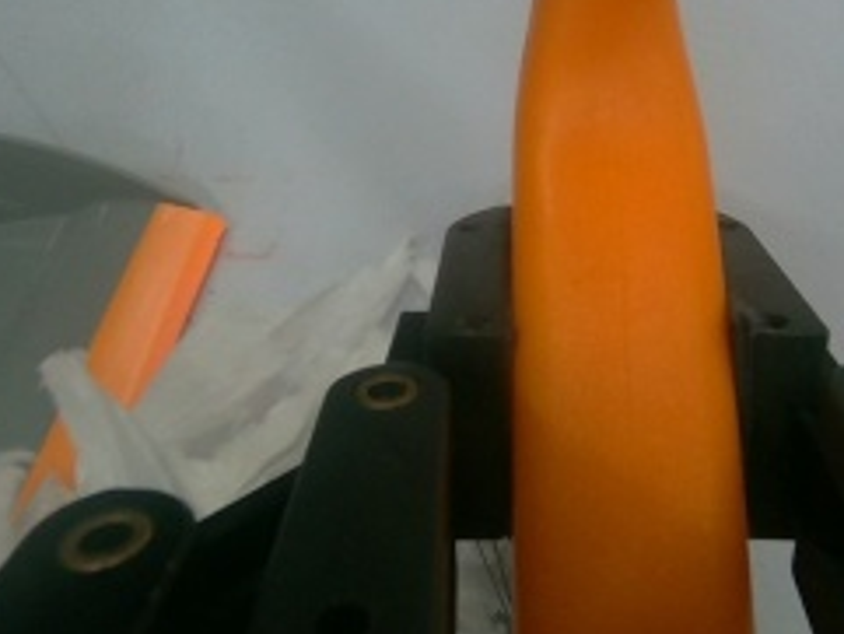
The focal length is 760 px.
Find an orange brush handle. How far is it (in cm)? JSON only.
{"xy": [632, 523], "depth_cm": 7.1}
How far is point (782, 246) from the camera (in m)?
0.168
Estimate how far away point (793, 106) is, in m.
0.185
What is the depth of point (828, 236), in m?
0.167
